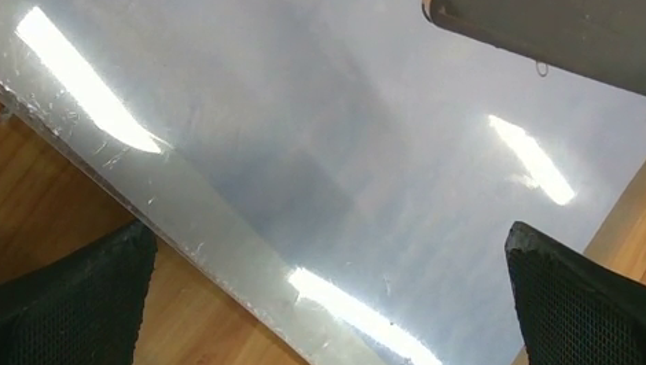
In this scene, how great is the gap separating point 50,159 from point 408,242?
0.117m

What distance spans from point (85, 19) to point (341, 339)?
12.4 cm

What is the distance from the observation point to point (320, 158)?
0.575 ft

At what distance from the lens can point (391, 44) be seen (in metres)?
0.181

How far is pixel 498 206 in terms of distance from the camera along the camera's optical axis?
22.8cm

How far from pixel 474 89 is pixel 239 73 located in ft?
0.300

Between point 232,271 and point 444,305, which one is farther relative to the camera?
point 444,305

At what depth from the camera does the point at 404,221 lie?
20.1cm

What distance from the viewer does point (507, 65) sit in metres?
0.213

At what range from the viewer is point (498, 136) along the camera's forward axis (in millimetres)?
218

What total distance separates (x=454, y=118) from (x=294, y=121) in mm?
65

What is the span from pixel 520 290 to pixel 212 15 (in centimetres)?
10.0

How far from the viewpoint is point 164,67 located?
143mm

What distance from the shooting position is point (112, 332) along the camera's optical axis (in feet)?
0.399

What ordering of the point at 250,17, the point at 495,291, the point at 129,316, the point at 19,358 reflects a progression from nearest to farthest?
1. the point at 19,358
2. the point at 129,316
3. the point at 250,17
4. the point at 495,291

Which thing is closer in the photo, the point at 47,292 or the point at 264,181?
the point at 47,292

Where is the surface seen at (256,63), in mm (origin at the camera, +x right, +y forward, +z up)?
(-18, 156, 32)

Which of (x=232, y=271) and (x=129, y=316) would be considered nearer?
(x=129, y=316)

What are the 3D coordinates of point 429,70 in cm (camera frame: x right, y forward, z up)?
(3.5, 19.2, 3.7)

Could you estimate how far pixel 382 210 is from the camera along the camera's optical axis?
194mm

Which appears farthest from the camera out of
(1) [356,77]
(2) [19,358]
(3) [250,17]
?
(1) [356,77]

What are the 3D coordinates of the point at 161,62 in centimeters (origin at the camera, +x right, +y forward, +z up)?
(-3.9, 14.2, 2.9)
